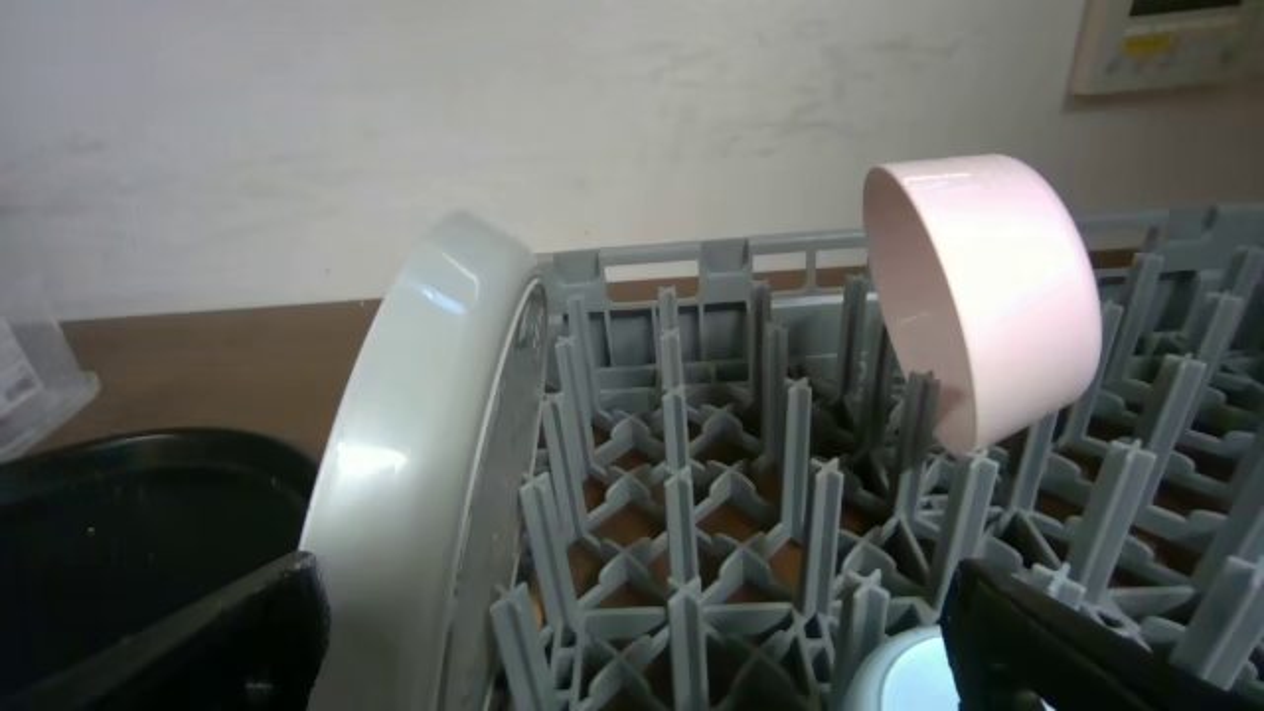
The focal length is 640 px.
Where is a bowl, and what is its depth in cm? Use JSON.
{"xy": [988, 297], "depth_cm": 20.6}
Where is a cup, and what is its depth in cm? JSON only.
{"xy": [899, 680], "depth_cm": 15.2}
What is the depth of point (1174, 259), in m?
0.41
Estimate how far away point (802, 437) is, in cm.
29.1
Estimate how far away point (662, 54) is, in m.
0.54
